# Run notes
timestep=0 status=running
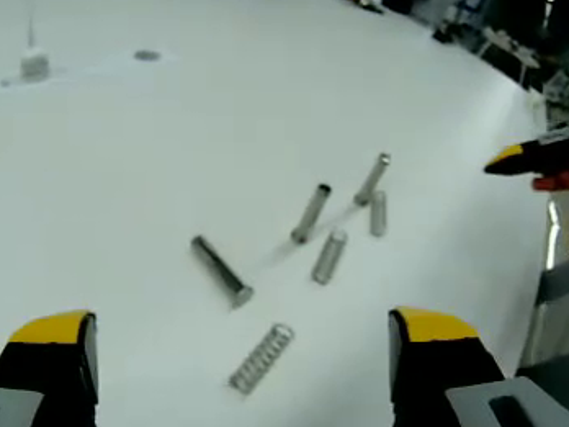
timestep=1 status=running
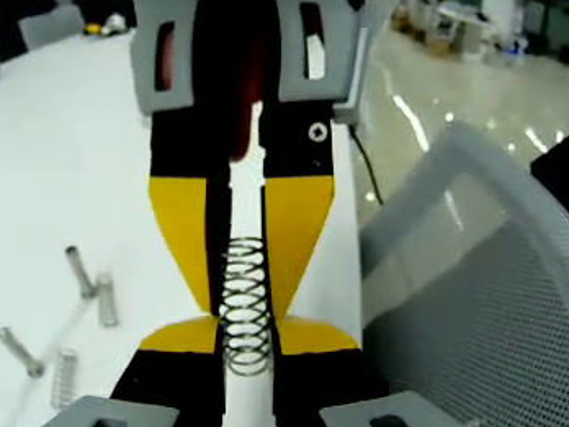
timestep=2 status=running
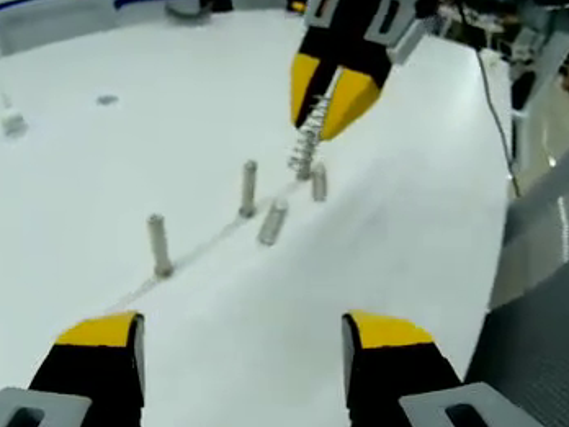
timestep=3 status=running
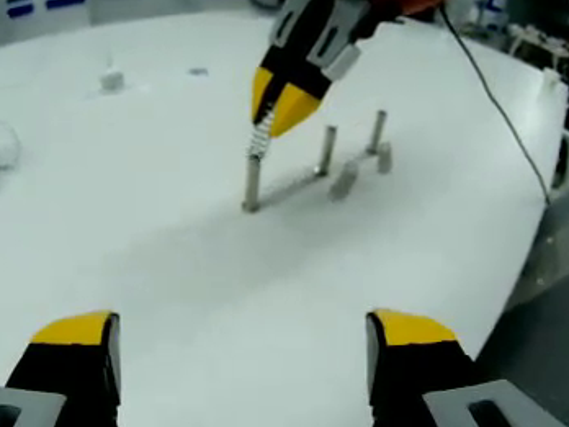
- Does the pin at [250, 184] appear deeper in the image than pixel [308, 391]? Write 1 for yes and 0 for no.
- 1
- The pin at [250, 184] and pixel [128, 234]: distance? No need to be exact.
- My estimate is 0.12 m.
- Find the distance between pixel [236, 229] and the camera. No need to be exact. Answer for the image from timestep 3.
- 0.31 m or so.
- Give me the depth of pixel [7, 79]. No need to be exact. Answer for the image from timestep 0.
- The camera is 0.30 m from pixel [7, 79].
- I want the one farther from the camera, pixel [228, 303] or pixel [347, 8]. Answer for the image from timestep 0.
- My answer is pixel [347, 8].
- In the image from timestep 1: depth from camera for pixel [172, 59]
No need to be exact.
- I'd say 0.10 m.
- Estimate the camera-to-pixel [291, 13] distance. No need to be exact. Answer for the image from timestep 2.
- Depth: 1.41 m.
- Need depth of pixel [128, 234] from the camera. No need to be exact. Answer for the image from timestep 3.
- Its depth is about 0.28 m.
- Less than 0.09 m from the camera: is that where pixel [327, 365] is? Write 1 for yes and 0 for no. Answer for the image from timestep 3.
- 0
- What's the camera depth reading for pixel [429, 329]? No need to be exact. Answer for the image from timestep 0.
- It's roughly 0.10 m from the lens.
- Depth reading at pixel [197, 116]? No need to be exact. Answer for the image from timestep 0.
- 0.37 m or so.
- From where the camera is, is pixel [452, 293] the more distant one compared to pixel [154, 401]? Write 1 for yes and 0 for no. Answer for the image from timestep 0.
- 1
